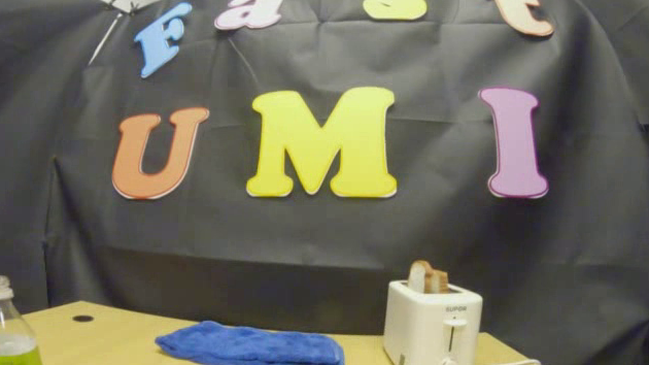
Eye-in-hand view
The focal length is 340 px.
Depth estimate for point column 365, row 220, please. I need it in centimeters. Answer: From the viewpoint of this photo, point column 365, row 220 is 72.5 cm away.
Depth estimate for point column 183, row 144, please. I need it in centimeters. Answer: From the viewpoint of this photo, point column 183, row 144 is 84.6 cm away.
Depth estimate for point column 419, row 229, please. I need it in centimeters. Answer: From the viewpoint of this photo, point column 419, row 229 is 69.4 cm away.
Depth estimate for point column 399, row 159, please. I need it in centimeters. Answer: From the viewpoint of this photo, point column 399, row 159 is 74.2 cm away.
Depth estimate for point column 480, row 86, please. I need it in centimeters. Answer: From the viewpoint of this photo, point column 480, row 86 is 73.3 cm away.
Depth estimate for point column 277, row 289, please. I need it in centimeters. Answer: From the viewpoint of this photo, point column 277, row 289 is 71.5 cm away.
